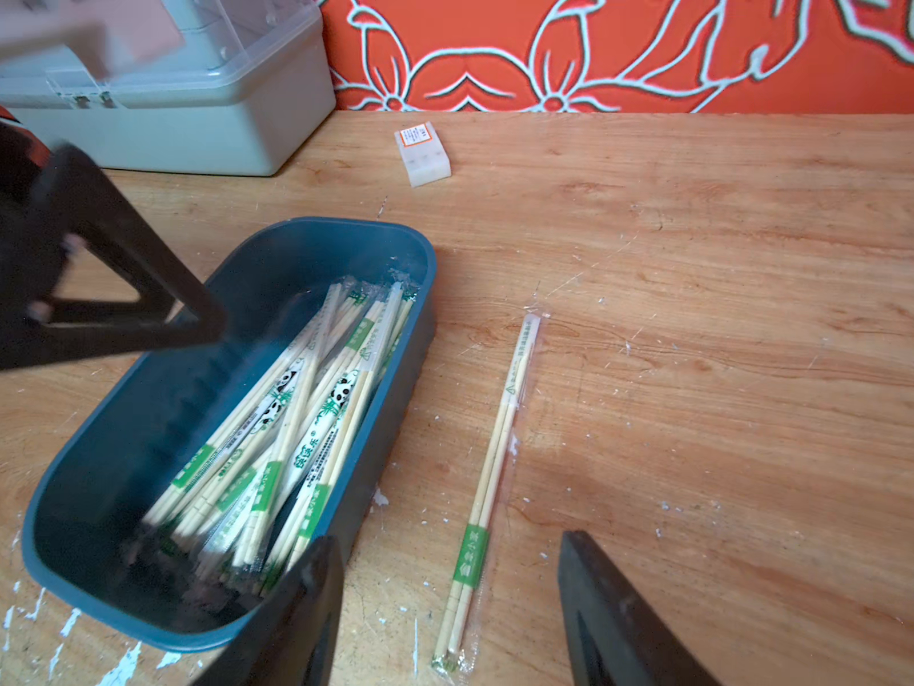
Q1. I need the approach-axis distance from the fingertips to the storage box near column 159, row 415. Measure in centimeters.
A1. 13.6

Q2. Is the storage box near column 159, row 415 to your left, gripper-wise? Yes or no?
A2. Yes

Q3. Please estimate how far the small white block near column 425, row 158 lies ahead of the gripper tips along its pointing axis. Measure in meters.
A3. 0.404

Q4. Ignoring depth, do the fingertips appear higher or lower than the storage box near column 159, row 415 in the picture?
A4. Lower

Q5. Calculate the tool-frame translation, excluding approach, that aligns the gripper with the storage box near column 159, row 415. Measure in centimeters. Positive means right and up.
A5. -19.0, -6.6

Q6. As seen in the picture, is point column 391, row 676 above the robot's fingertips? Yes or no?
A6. No

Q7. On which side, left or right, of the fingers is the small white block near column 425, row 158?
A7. left

